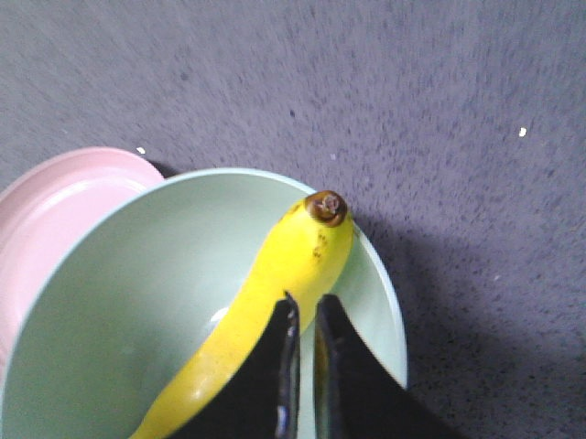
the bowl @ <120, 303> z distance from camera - 10.8 inches.
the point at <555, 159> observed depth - 11.9 inches.
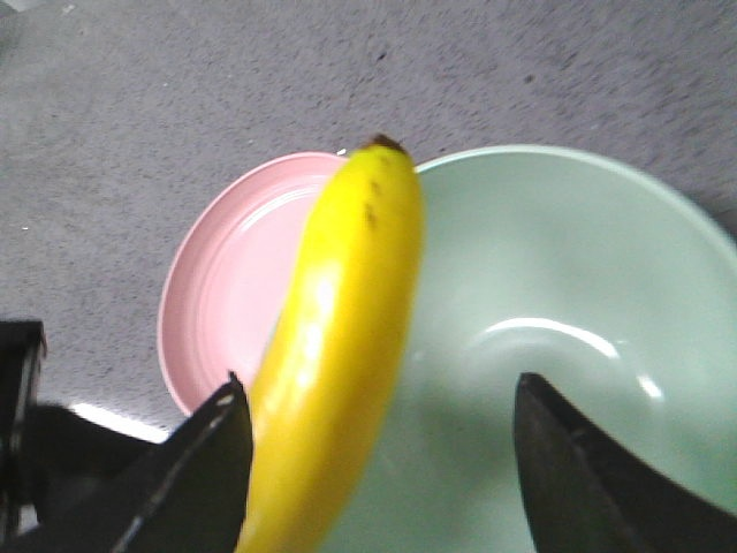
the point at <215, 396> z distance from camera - 4.1 inches.
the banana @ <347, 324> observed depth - 5.8 inches.
